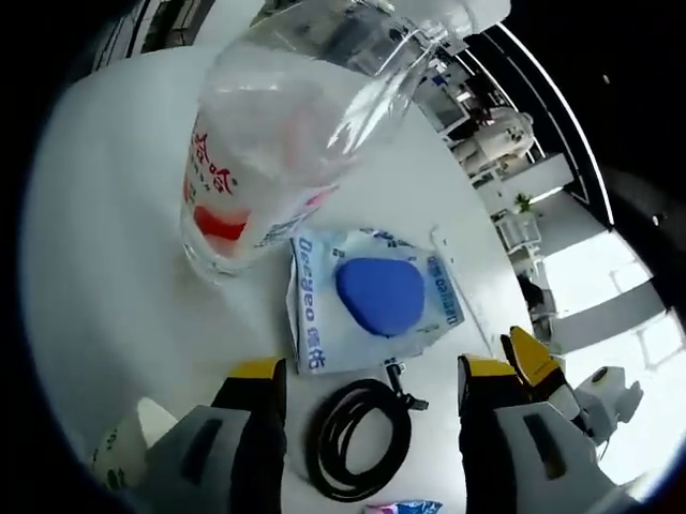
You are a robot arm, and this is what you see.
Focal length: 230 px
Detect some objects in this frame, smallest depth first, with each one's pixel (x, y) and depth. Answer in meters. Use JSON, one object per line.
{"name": "tissue packet", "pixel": [326, 337], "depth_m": 0.155}
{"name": "blue rounded object", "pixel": [386, 297], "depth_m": 0.202}
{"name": "green potted plant", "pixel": [522, 200], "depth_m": 2.661}

